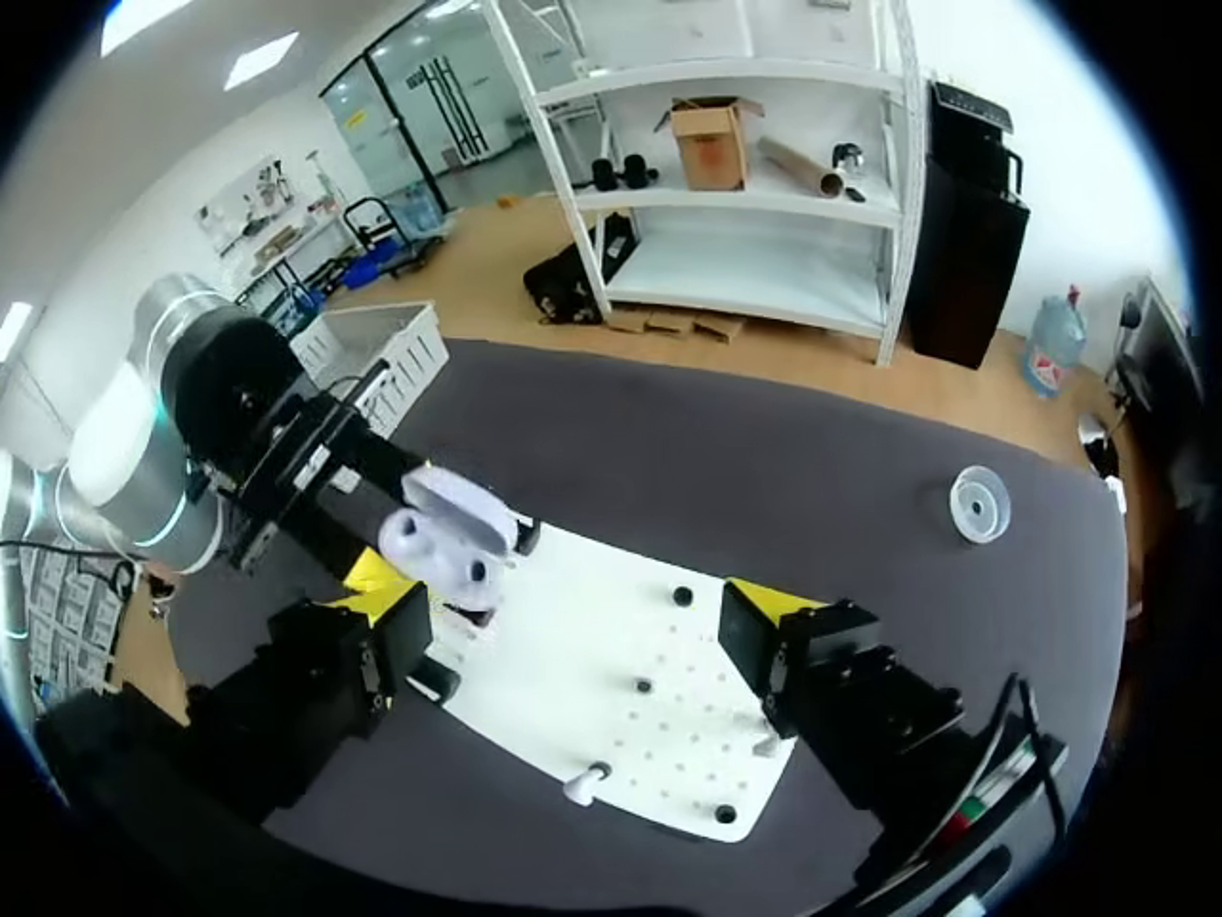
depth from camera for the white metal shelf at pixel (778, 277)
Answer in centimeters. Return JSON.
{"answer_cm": 132.1}
